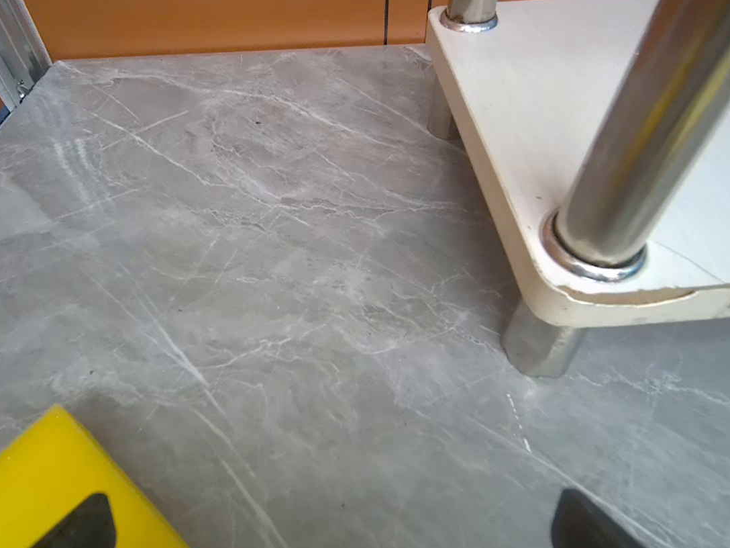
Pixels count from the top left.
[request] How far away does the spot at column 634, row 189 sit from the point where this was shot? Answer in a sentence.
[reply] The camera is separated from the spot at column 634, row 189 by 4.7 in.
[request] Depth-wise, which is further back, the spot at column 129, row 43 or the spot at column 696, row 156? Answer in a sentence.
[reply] Comparing how far the spot at column 129, row 43 and the spot at column 696, row 156 are from the camera, the farther is the spot at column 129, row 43.
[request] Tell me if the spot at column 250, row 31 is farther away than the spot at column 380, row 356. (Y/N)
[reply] Y
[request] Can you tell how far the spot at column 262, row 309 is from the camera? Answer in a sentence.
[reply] The spot at column 262, row 309 appears at a camera distance of 8.3 in.
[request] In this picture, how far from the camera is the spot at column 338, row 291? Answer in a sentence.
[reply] From the viewpoint of this photo, the spot at column 338, row 291 is 8.6 in away.
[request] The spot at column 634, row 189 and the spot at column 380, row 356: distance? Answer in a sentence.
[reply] The segment joining the spot at column 634, row 189 and the spot at column 380, row 356 has a length of 4.4 in.
